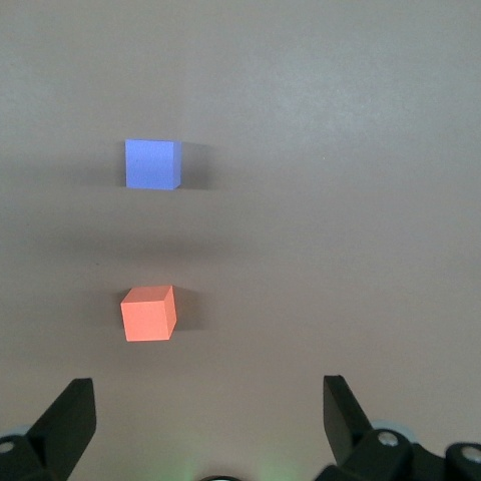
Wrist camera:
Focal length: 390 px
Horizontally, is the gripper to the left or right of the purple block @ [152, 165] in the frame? Right
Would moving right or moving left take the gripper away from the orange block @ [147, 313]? Right
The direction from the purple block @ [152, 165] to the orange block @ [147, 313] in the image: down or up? Down
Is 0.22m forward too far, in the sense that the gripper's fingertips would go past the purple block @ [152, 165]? No
